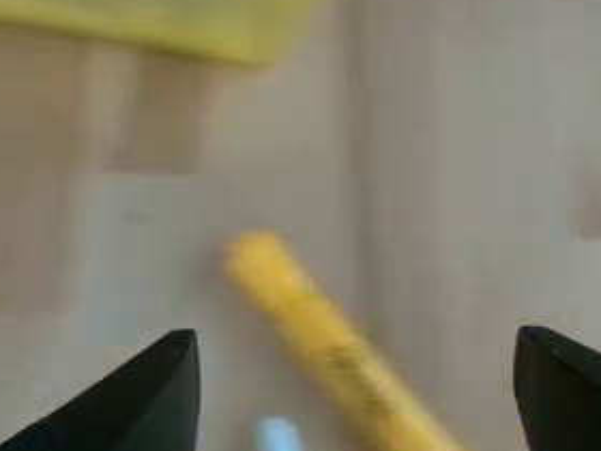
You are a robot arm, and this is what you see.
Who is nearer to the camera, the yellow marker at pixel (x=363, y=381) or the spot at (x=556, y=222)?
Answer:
the yellow marker at pixel (x=363, y=381)
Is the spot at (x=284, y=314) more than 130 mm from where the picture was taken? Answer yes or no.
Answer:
Yes.
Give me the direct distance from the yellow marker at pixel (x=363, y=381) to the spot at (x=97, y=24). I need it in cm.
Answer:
Close to 15.0 cm.
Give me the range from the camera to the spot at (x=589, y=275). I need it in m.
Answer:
Close to 0.253 m.
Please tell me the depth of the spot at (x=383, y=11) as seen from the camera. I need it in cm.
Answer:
27.2 cm from the camera.
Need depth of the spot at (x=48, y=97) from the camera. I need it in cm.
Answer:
Looks like 24.6 cm.
